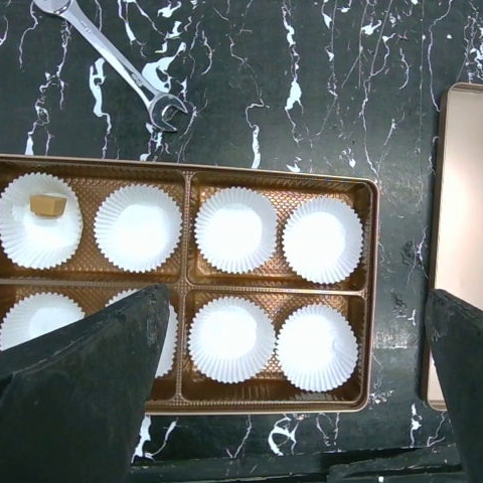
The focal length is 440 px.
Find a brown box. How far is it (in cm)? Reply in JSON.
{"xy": [86, 279], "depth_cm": 36.6}
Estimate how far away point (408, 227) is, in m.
0.430
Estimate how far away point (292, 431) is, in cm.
41.9
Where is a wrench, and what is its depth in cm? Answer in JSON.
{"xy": [160, 101], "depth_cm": 39.5}
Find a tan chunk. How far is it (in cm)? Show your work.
Location: (47, 205)
Endpoints: (30, 206), (64, 206)
Apparent size = 64 - 30 = 34 px
Real size ≈ 2.7 cm
Distance = focal length × real size / apparent size = 440 × 2.7 / 34 = 34.9 cm
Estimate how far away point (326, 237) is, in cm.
38.6
